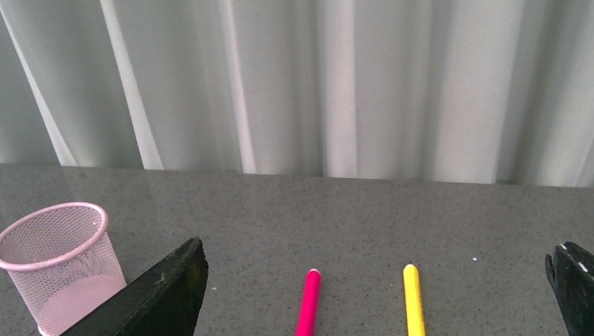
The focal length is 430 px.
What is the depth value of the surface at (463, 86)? 0.55 metres.
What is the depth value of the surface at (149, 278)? 0.08 metres.
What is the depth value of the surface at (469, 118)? 0.57 metres.
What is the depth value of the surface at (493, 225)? 0.51 metres.
